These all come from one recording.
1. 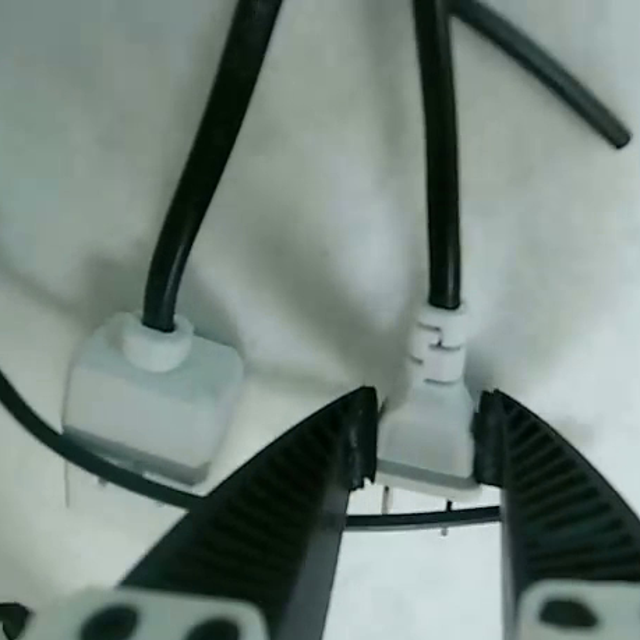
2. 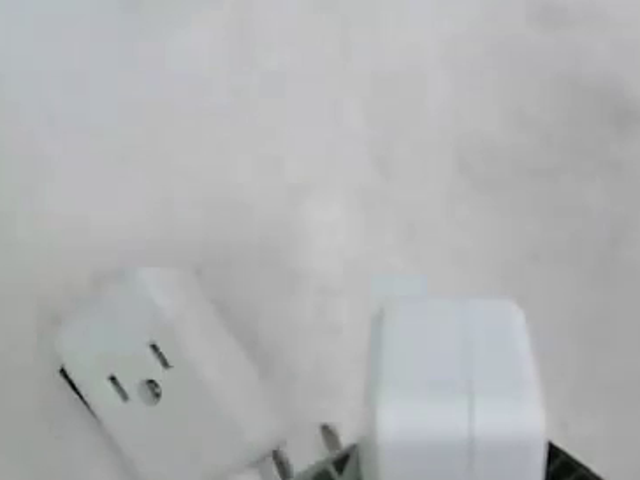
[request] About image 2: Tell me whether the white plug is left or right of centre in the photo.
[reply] right
